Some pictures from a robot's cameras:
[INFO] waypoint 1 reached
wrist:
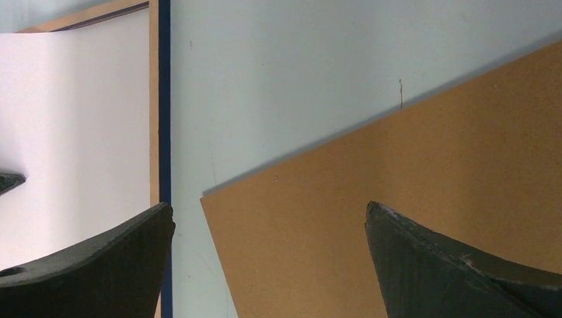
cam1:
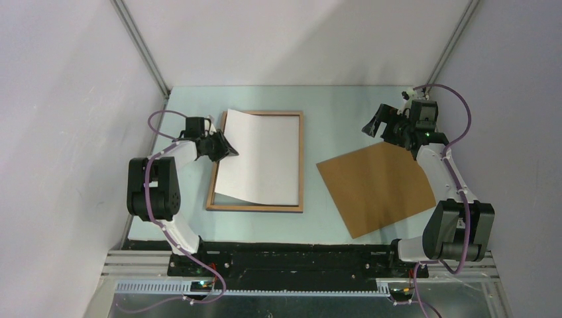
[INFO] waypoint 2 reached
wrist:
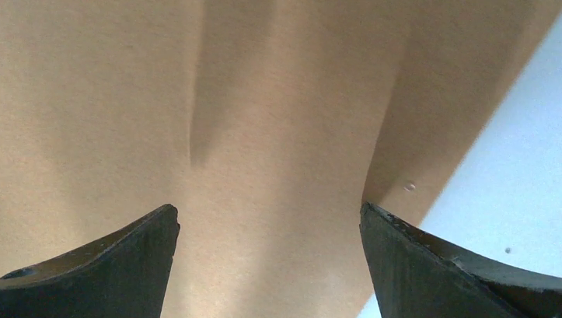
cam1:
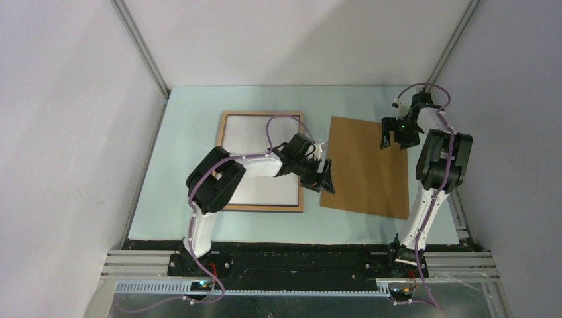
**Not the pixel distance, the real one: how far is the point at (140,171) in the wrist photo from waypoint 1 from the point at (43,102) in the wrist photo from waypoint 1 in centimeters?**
22.0 centimeters

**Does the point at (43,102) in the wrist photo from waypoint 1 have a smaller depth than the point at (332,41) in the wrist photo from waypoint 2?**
no

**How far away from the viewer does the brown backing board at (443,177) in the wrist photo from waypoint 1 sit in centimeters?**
26.9 centimeters

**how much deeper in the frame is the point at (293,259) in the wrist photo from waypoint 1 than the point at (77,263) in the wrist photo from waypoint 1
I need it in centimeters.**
24.7 centimeters

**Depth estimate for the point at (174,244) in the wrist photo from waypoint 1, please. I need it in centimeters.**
39.9 centimeters

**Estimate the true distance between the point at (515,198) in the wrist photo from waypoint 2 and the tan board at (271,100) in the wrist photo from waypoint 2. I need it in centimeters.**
10.9 centimeters

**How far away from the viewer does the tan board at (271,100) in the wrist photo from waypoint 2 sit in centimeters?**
13.7 centimeters

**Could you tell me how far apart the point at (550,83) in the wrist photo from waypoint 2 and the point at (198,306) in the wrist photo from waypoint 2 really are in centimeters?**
20.7 centimeters

